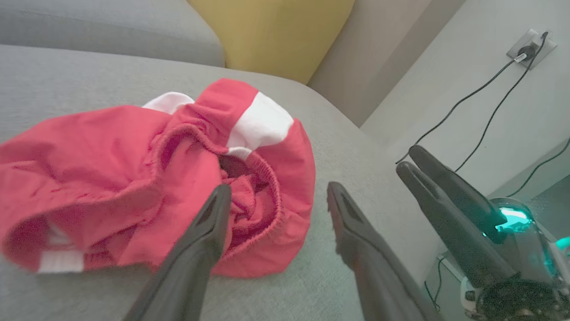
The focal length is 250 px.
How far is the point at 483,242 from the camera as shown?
13.8 centimetres

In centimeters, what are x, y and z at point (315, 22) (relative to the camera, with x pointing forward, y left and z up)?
(70.9, -8.5, 38.8)

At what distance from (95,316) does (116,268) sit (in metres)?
0.029

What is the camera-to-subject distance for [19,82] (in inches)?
8.88

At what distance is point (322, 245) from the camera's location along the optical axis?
0.269 m

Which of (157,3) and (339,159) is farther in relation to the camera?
(157,3)

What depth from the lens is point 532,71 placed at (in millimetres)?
743

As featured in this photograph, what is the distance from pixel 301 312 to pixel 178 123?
0.596 ft

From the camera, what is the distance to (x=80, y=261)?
0.134 metres

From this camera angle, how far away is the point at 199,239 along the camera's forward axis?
0.075 metres

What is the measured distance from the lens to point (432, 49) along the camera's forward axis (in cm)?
90.4

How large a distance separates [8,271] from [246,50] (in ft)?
2.257

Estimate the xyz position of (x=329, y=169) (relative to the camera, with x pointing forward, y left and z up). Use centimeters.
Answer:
(39.3, -7.0, -1.4)

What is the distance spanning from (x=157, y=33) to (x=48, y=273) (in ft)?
1.856

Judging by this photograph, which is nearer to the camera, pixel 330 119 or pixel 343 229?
pixel 343 229

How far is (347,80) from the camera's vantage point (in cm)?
84.4

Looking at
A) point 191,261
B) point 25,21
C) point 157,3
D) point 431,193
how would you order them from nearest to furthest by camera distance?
point 191,261 < point 431,193 < point 25,21 < point 157,3
